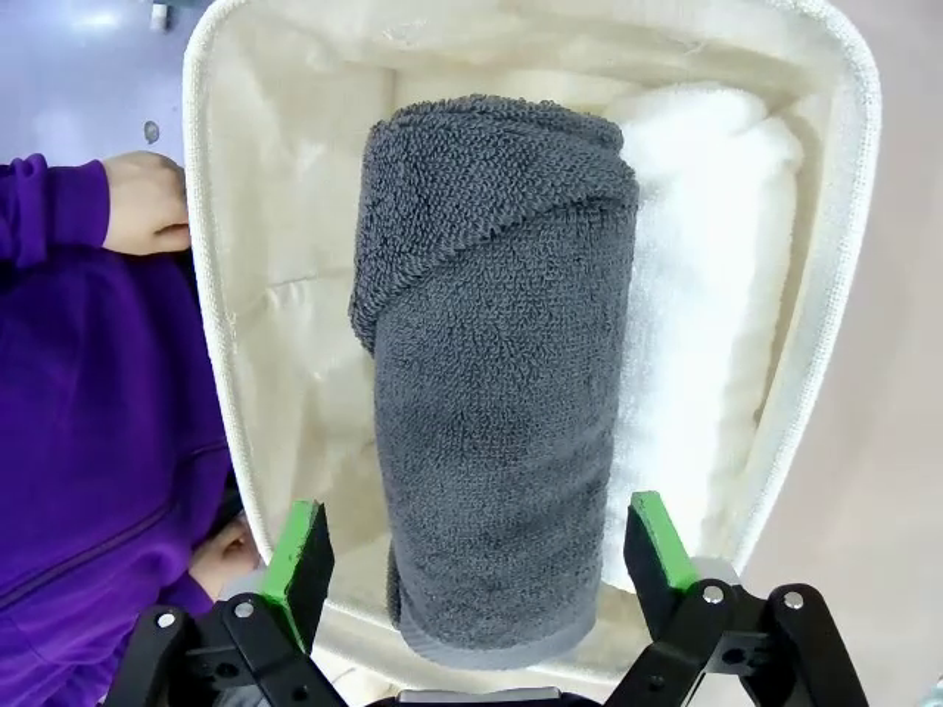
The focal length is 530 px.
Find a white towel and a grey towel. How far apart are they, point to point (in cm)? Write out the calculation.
White towel: pixel (715, 162), depth ≈ 15.1 cm
Grey towel: pixel (495, 231), depth ≈ 12.6 cm
Offset in the image plane ≈ 7.9 cm
Depth offset = 15.1 - 12.6 = 2.5 cm
Total distance = √(offset in the image plane² + depth offset²) = √(7.9² + 2.5²) = 8.3 cm
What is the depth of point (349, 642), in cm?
27.0
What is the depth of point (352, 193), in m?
0.263
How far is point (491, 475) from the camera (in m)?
0.151
